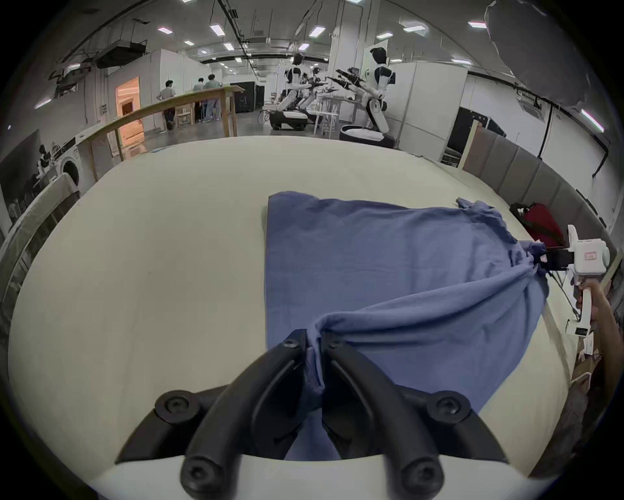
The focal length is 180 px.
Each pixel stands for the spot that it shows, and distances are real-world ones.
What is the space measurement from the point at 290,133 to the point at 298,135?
17.1 centimetres

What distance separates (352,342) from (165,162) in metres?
0.686

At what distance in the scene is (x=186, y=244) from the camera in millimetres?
195

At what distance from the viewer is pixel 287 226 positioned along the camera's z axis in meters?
0.218

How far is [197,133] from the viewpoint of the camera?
3.187 m

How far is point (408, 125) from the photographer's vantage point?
7.708 feet

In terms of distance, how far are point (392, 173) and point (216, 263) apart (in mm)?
489

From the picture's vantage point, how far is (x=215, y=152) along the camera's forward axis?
46.9 cm

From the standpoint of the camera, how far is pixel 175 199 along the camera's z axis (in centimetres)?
26.7

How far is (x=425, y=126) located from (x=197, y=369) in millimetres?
3311

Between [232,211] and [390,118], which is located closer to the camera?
[232,211]

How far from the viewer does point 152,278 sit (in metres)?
0.154

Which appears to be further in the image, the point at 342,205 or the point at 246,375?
the point at 342,205

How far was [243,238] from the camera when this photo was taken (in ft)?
0.692

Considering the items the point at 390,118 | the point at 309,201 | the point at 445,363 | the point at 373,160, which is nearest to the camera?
the point at 445,363

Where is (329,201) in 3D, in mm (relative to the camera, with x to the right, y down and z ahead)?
(25, -70, 258)

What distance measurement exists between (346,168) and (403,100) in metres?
3.341

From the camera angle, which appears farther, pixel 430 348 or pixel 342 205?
pixel 342 205

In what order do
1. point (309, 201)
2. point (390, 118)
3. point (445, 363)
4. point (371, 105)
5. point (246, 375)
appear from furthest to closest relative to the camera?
point (390, 118)
point (371, 105)
point (309, 201)
point (445, 363)
point (246, 375)

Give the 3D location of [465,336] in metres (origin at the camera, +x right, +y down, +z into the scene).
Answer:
(0.151, 0.085, 0.128)

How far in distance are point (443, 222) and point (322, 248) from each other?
0.242 metres

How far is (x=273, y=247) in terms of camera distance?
0.198 metres

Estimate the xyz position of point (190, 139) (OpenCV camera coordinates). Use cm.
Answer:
(-250.2, -228.4, 280.1)
